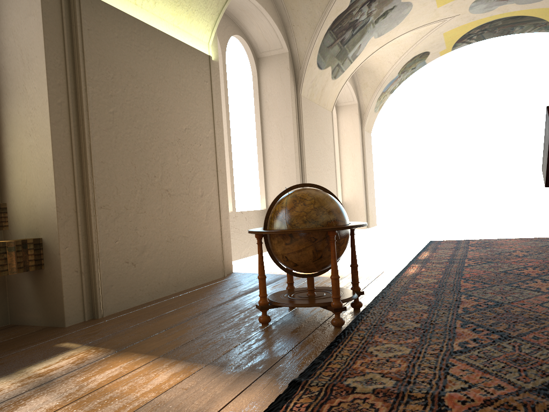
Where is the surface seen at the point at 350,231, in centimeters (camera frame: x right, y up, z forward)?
(85, -18, 532)

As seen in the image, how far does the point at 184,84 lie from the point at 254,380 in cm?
564

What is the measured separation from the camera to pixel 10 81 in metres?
5.56

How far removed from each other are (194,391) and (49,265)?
3.09 meters

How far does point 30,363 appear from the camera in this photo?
4.10 meters

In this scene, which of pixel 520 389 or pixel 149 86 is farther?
pixel 149 86

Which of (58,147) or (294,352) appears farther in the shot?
(58,147)

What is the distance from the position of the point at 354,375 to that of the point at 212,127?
6.11 m

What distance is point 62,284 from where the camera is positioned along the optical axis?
540 centimetres

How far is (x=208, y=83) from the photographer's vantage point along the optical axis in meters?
8.46

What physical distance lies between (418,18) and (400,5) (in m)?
1.83

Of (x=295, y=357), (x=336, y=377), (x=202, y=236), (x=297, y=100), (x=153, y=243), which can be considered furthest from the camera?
(x=297, y=100)

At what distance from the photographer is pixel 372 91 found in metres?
19.4

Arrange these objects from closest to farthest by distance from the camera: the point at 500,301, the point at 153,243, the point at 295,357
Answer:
1. the point at 295,357
2. the point at 500,301
3. the point at 153,243

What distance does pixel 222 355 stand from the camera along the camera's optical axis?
3.97m

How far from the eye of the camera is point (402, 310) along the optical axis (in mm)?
5028

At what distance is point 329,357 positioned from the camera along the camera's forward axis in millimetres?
3677

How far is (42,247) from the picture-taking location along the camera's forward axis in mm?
5481

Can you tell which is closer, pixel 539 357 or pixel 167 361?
pixel 539 357

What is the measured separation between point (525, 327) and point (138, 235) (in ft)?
15.5

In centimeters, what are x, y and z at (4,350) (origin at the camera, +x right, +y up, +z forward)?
(-261, -130, 459)

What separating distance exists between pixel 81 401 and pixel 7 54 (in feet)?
14.2

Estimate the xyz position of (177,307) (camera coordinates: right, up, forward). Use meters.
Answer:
(-1.25, -1.18, 6.13)
